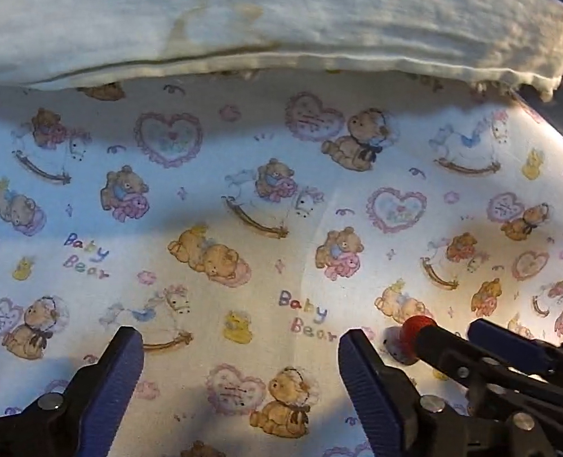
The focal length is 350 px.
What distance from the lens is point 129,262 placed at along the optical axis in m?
0.18

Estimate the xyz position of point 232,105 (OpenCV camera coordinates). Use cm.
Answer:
(-2.2, -5.9, 15.8)

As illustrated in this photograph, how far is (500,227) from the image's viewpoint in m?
0.19

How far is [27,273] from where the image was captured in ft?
0.52

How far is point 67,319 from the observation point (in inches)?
5.71

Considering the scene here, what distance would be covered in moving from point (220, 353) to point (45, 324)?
91 mm

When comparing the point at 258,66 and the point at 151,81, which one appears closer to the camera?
the point at 258,66

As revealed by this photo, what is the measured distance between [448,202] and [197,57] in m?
0.16

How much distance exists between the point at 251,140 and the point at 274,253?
69mm

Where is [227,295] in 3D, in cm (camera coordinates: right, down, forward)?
(-2.9, 3.7, 18.5)

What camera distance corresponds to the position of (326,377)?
0.554 feet

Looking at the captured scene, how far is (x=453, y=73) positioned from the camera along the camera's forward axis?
0.345ft

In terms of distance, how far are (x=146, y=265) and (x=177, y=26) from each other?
134mm

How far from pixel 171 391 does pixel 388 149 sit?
15.7 centimetres

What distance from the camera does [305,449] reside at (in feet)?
0.45

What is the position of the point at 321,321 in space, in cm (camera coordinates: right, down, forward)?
(2.4, 5.3, 19.3)

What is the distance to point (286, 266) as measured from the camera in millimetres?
205

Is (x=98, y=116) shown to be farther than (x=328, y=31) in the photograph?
Yes

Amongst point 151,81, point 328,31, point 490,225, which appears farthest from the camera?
point 490,225

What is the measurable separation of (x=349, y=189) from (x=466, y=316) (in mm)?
140

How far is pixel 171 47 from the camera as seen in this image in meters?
0.09

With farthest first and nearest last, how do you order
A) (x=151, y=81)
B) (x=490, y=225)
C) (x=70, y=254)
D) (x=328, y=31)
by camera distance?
(x=490, y=225) → (x=70, y=254) → (x=151, y=81) → (x=328, y=31)

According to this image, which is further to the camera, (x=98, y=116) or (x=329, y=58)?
(x=98, y=116)
